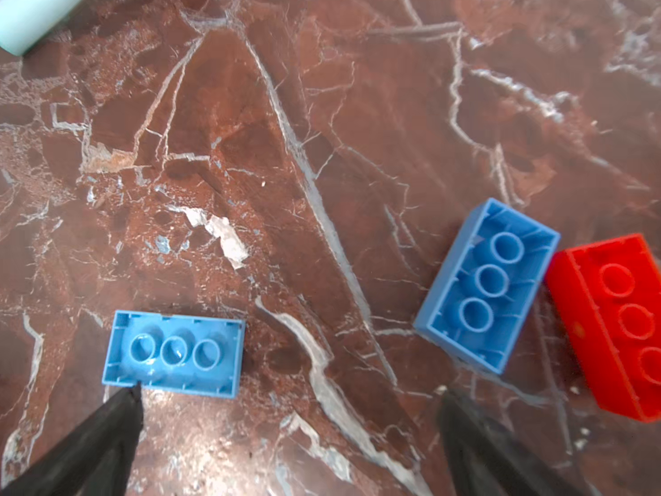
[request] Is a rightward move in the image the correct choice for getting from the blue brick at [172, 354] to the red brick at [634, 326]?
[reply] yes
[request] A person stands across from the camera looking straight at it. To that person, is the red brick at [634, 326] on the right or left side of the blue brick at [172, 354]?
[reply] left
